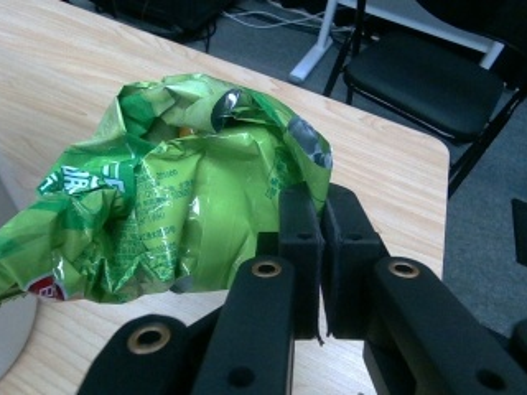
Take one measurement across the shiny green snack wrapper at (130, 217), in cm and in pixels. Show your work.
Actual span ≈ 5.7 cm
Opposite edges: (64, 154), (205, 290)
Span in the image = √((205 - 64)² + (290 - 154)²) = 196 px
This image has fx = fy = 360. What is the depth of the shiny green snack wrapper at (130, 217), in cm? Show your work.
Depth = focal length · actual span / span in the image = 360 · 5.7 / 196 = 10.5 cm
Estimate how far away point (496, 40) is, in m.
0.671
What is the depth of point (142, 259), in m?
0.097
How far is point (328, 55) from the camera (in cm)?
187.2
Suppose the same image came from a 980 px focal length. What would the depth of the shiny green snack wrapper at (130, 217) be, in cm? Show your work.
Depth = focal length · actual span / span in the image = 980 · 5.7 / 196 = 28.5 cm
